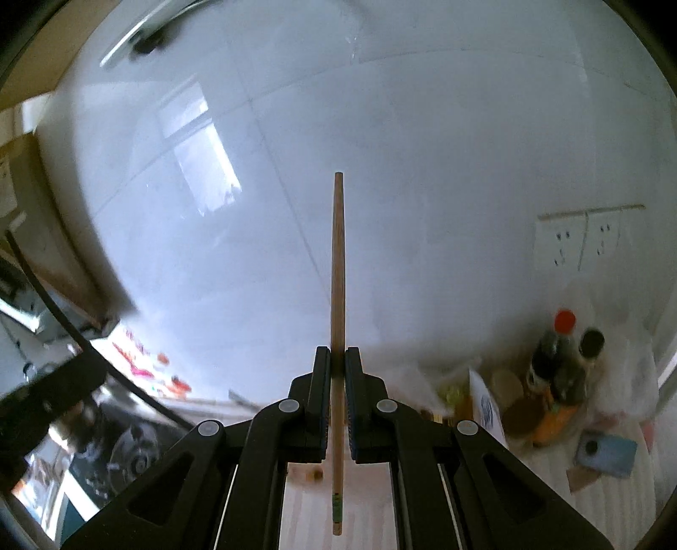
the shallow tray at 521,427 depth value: 10.2 inches
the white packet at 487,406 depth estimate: 10.1 inches
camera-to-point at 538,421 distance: 10.0 inches
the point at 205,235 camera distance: 12.0 inches
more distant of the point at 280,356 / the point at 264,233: The point at 280,356
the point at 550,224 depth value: 9.8 inches
